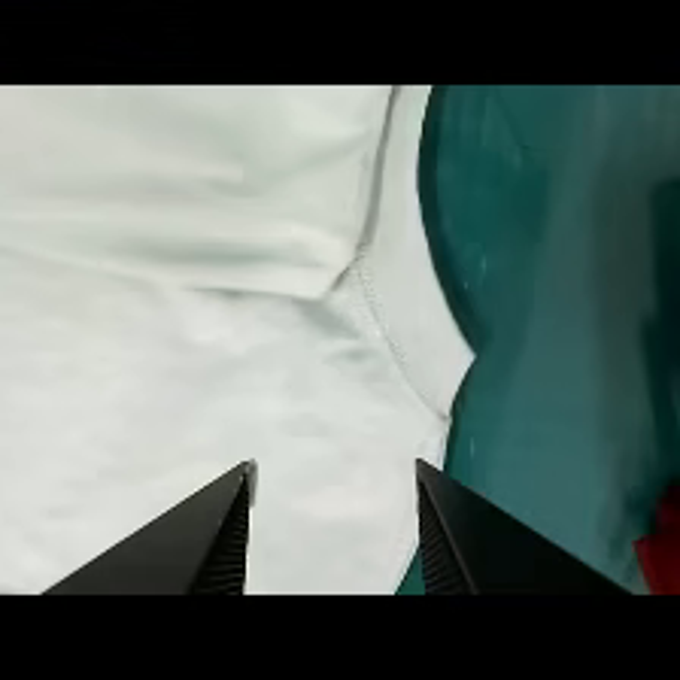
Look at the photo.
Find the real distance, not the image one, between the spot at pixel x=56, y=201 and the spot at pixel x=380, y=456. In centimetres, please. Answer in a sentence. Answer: A straight line from the spot at pixel x=56, y=201 to the spot at pixel x=380, y=456 would be 15.7 centimetres long.
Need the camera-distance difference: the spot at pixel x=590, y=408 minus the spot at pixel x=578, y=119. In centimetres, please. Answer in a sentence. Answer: The extra depth of the spot at pixel x=590, y=408 over the spot at pixel x=578, y=119 is 4.2 centimetres.
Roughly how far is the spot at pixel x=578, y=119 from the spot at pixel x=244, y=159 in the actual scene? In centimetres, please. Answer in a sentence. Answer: As the crow flies, the spot at pixel x=578, y=119 to the spot at pixel x=244, y=159 is 10.9 centimetres.
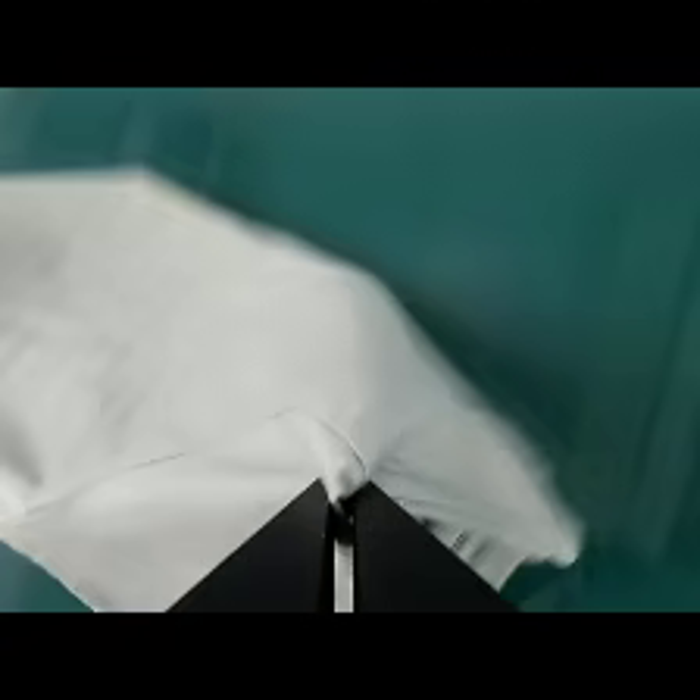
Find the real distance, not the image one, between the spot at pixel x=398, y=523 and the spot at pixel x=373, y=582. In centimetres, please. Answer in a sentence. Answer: A straight line from the spot at pixel x=398, y=523 to the spot at pixel x=373, y=582 would be 2.4 centimetres long.
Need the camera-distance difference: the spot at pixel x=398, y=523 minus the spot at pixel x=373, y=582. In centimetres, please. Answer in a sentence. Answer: The extra depth of the spot at pixel x=398, y=523 over the spot at pixel x=373, y=582 is 2.2 centimetres.
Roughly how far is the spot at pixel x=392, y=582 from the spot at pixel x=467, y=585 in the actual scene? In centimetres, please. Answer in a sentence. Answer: As the crow flies, the spot at pixel x=392, y=582 to the spot at pixel x=467, y=585 is 1.1 centimetres.
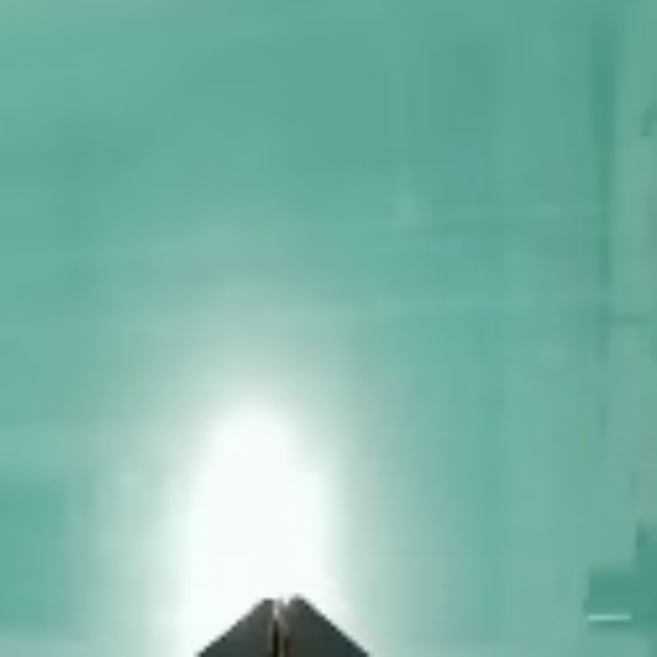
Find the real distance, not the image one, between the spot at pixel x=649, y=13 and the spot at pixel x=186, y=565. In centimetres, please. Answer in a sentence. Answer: A straight line from the spot at pixel x=649, y=13 to the spot at pixel x=186, y=565 would be 26.1 centimetres long.
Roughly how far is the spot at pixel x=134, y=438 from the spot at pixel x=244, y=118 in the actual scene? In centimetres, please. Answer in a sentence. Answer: As the crow flies, the spot at pixel x=134, y=438 to the spot at pixel x=244, y=118 is 13.3 centimetres.
